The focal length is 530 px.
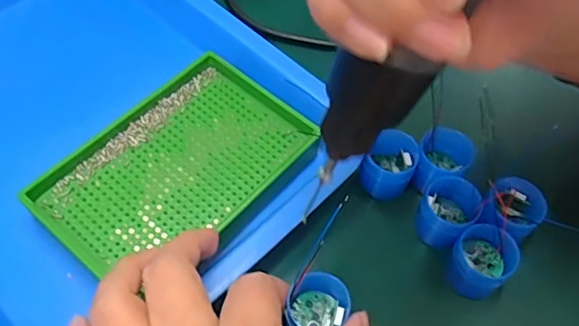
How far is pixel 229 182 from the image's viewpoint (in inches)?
11.41

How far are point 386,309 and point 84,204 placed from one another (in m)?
0.168

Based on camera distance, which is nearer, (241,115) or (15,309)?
(15,309)

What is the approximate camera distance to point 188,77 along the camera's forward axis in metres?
0.322

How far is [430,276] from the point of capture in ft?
0.936

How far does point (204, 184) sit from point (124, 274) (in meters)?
0.086

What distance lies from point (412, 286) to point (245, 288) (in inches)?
4.48

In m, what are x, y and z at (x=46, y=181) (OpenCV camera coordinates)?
(-0.127, 0.010, 0.279)

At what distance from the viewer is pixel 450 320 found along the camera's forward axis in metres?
0.275

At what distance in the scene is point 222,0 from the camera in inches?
15.45

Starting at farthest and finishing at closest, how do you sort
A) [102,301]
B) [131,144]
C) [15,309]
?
[131,144] > [15,309] > [102,301]

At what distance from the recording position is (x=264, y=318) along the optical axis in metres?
0.192

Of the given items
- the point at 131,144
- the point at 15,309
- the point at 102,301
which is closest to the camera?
the point at 102,301

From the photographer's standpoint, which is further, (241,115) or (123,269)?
(241,115)

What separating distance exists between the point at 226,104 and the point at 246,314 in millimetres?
155

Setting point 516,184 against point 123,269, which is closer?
point 123,269

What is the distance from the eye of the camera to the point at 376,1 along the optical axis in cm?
13.6

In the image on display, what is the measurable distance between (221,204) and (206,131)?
4.9 cm

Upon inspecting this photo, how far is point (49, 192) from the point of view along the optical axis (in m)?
0.279

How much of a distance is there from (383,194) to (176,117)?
127 mm

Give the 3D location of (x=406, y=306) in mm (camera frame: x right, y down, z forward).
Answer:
(62, 76, 281)

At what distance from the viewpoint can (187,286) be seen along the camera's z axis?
202 millimetres

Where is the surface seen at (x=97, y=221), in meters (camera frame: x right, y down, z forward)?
(-0.098, 0.030, 0.273)
